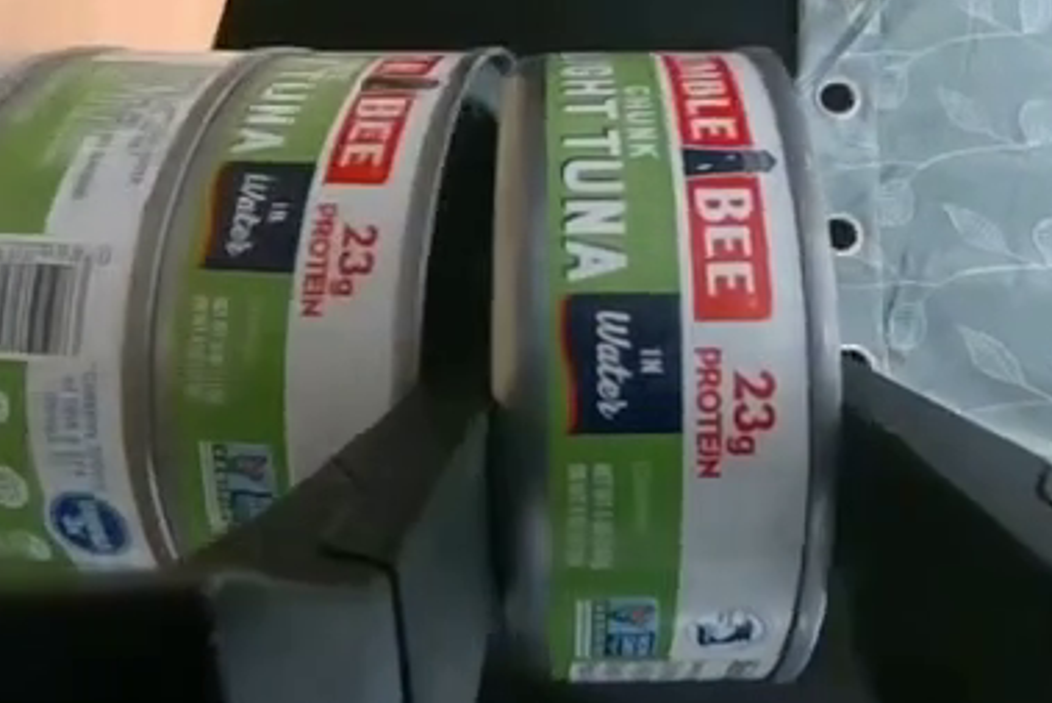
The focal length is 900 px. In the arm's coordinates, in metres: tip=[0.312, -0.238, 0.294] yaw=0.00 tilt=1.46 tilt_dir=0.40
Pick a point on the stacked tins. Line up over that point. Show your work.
Stacked tins: pixel (370, 348)
Where the gripper would land: left of the picture
Offset right in the picture: about -0.019 m (as if seen from straight overhead; perspective puts the point's pixel right of the landing spot)
Offset up in the picture: about 0.005 m
Picture right, in the arm's axes = (cos(yaw), sin(yaw)) = (cos(0.00), sin(0.00)) = (1.000, 0.000)
Picture up, in the arm's axes = (-sin(yaw), cos(yaw)) = (0.000, 1.000)
Move = offset right * picture right + offset up * picture up = -0.019 * (1.000, 0.000) + 0.005 * (0.000, 1.000) = (-0.019, 0.005) m
Goal = tip + move = (0.312, -0.238) + (-0.019, 0.005) = (0.293, -0.233) m
Length of the move = sqrt((-0.019)^2 + 0.005^2) = 0.01965 m
Already lined up (within 0.02 m)? 0.01965 < 0.02, so yes
